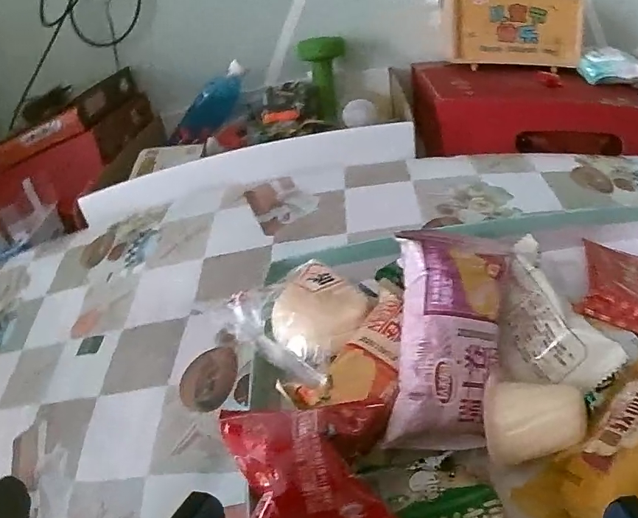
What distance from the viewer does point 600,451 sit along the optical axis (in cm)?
12.6

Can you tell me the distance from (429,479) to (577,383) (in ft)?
0.26

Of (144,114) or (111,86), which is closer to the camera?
(111,86)

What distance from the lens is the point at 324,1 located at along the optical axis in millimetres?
657

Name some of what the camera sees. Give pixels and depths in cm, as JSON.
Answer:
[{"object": "red packet", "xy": [306, 507], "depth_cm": 13.8}]

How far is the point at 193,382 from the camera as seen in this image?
276 mm

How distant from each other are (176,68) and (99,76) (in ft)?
0.49

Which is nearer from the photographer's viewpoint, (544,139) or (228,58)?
(544,139)

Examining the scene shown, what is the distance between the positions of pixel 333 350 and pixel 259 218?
0.702ft

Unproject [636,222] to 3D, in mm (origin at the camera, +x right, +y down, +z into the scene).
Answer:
(238, -41, 289)

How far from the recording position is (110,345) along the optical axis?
0.33m

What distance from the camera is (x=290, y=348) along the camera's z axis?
0.23 meters

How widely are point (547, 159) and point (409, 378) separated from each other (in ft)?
1.12

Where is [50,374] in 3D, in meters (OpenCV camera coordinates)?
(-0.224, 0.078, 0.317)

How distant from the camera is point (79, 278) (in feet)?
1.34

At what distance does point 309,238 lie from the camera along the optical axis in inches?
14.71

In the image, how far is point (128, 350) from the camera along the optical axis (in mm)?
316

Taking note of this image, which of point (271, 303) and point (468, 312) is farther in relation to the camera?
point (271, 303)
